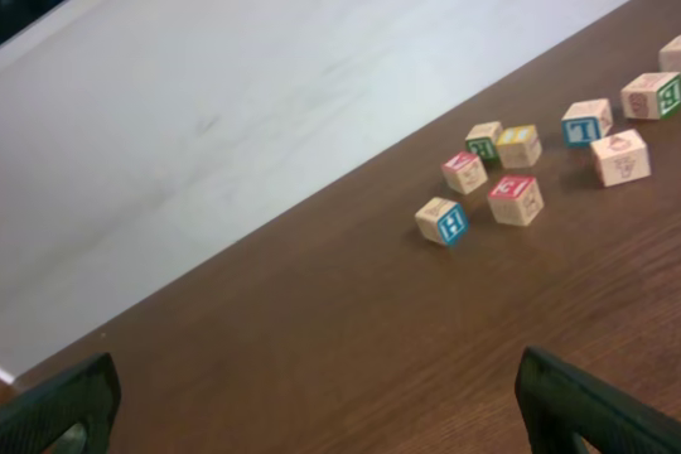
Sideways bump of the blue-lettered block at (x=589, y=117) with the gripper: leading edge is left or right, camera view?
Right
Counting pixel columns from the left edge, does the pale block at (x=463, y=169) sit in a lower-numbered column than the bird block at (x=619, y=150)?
Yes
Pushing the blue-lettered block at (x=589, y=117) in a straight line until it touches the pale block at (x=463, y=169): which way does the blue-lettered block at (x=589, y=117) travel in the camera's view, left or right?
Left
